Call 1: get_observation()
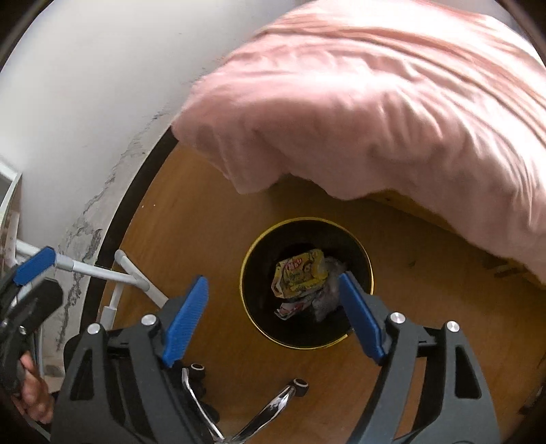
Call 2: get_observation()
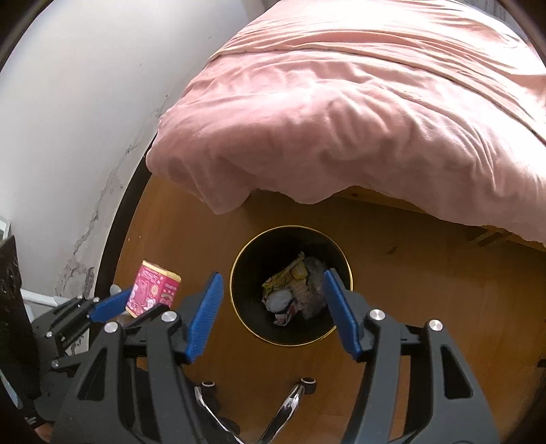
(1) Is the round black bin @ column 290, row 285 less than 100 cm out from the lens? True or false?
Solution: true
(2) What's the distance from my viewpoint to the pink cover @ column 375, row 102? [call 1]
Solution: roughly 21.2 cm
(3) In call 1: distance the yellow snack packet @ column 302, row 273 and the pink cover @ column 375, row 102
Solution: roughly 41.2 cm
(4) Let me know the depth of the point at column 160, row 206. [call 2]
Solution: roughly 88.6 cm
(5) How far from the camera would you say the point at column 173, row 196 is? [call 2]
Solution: roughly 88.2 cm
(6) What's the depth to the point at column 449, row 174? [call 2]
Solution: roughly 24.3 cm
